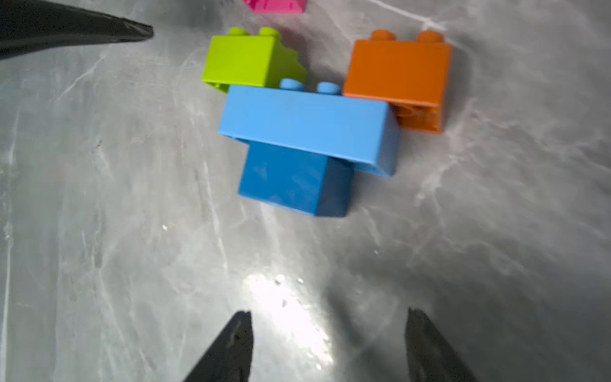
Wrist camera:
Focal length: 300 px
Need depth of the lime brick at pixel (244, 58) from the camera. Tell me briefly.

Looks like 110 mm.

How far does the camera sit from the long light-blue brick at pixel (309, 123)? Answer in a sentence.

The long light-blue brick at pixel (309, 123) sits about 96 mm away.

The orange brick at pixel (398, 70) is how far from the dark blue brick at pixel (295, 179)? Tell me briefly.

45 mm

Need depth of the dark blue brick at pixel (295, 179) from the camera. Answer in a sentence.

The depth is 97 mm.

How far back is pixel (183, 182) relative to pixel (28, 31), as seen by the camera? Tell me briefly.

by 59 mm

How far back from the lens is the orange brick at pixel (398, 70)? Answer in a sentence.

The depth is 87 mm.

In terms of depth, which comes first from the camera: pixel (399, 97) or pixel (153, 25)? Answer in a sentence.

Pixel (399, 97) is nearer.

